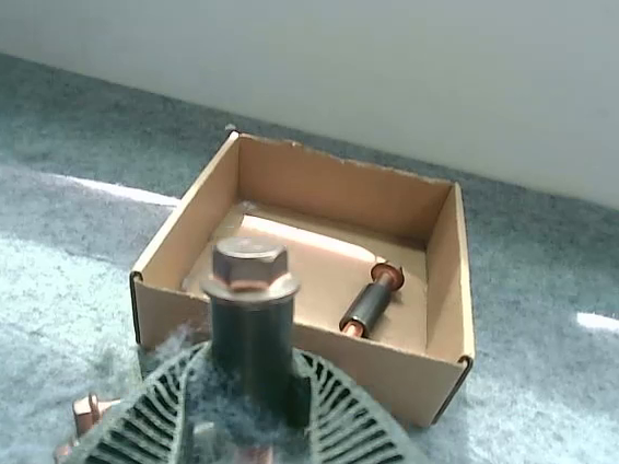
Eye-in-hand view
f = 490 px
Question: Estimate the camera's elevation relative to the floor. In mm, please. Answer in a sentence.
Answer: The camera is at 201 mm.

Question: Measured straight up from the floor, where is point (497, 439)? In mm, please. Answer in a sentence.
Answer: Its height is 0 mm.

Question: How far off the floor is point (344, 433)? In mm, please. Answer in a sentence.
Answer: Its height is 119 mm.

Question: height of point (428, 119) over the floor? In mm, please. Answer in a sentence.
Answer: Its height is 36 mm.

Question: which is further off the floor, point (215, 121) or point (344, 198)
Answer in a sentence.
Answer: Point (344, 198) is higher.

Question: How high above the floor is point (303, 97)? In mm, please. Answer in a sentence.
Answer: Its height is 29 mm.

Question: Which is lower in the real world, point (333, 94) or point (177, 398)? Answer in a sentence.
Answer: Point (333, 94) is lower.

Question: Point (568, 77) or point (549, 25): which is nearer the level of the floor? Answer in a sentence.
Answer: Point (568, 77) is lower.

